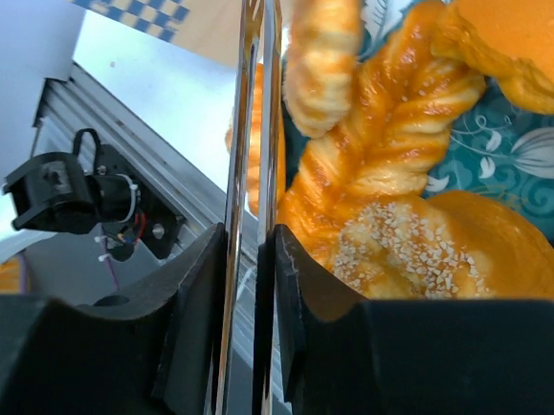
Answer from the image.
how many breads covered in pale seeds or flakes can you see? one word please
one

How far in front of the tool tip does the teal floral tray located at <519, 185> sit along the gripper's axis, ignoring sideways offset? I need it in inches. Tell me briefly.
It's 3.4 in.

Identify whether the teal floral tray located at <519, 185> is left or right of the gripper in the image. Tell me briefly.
My answer: right.

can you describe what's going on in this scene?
a gripper with dark jaws and long shiny metal strips is held over a pile of golden bread-like items on a teal floral surface. off to the left there's a black device with wires mounted by a metal rail, next to a white surface. a bit of blue and tan checkered pattern shows near the top.

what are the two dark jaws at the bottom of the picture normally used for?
gripping and picking things up

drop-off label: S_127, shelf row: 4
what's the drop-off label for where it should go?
S_127

